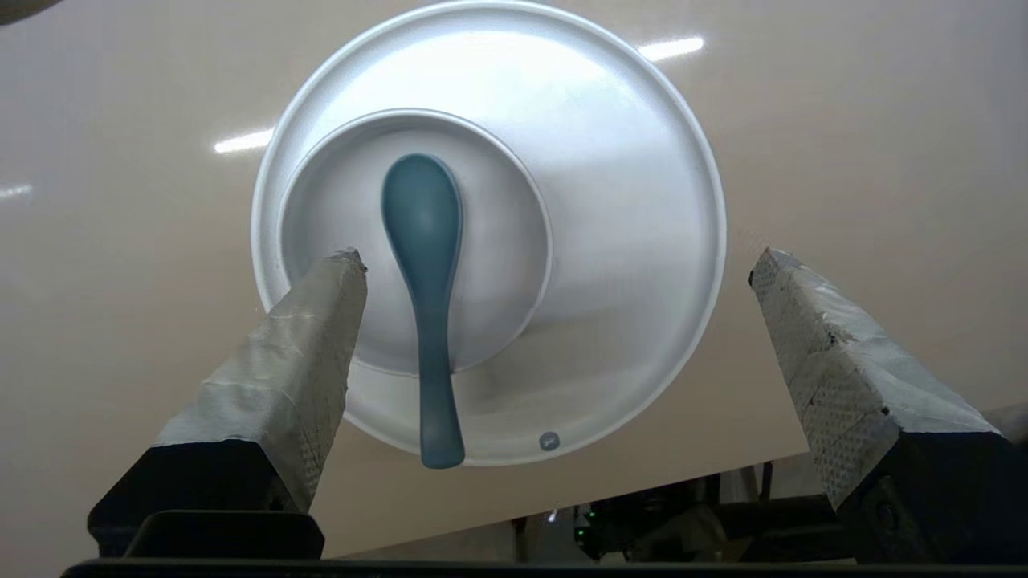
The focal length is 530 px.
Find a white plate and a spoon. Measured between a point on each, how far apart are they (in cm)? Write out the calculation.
White plate: pixel (508, 65), depth ≈ 26.4 cm
Spoon: pixel (422, 219), depth ≈ 25.7 cm
Gap in the image plane ≈ 9.0 cm
Depth gap = 26.4 − 25.7 = 0.7 cm
Distance = √(gap in the image plane² + depth gap²) = √(9.0² + 0.7²) = 9.0 cm
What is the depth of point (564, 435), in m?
0.315
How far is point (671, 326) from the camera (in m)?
0.303
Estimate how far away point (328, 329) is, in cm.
10.6
